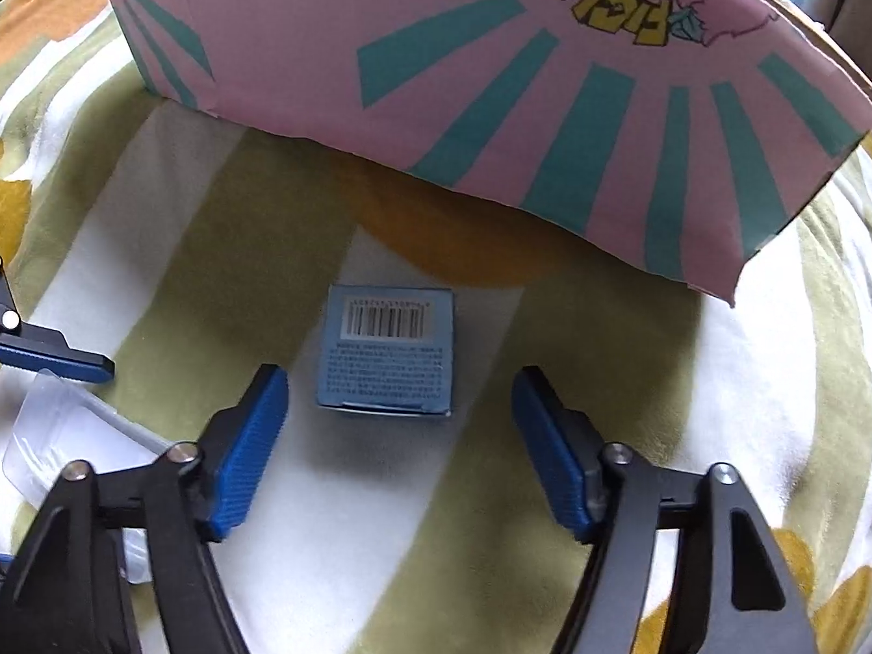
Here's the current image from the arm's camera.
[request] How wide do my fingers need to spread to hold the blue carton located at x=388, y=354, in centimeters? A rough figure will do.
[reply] 4
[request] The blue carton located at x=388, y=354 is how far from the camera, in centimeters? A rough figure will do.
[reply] 11
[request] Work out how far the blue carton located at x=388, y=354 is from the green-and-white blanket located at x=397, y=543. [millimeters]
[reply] 62
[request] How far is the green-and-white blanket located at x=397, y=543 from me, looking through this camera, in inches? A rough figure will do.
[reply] 4
